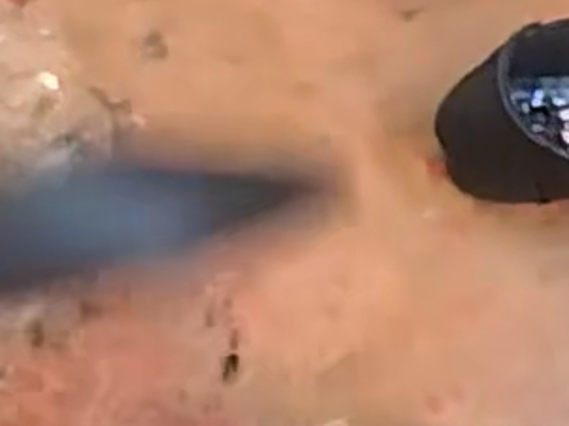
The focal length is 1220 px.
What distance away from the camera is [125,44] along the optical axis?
0.56 metres

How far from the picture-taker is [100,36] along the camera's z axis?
55.8 centimetres

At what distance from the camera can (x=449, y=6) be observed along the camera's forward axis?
0.56 meters

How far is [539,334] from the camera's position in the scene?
497mm

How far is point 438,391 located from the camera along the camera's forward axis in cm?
48.9

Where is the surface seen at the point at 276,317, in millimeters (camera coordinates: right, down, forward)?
(-3, 43, 503)

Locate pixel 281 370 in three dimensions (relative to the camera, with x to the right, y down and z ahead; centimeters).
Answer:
(-0.1, 6.3, 49.6)

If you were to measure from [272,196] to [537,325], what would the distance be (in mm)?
142

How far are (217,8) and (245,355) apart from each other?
0.543 ft

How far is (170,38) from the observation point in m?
0.56

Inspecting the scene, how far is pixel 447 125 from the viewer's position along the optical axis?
50.1 centimetres

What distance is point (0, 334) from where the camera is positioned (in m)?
0.50

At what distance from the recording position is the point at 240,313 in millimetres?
504

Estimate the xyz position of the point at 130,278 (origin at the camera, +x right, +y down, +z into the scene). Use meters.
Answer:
(-0.063, 0.027, 0.509)
